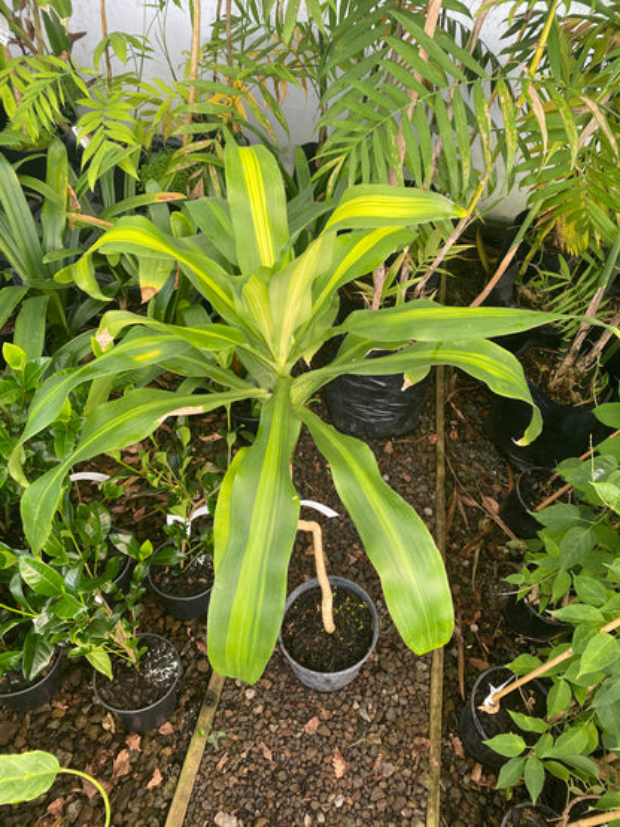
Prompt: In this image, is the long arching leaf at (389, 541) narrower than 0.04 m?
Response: No

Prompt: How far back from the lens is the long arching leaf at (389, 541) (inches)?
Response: 36.5

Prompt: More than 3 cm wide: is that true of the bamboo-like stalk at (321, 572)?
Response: No

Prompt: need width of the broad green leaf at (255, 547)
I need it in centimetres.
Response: 8.5

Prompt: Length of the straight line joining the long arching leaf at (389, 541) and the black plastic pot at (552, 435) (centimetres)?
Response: 74.5

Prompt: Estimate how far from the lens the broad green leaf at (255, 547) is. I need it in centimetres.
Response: 91.3

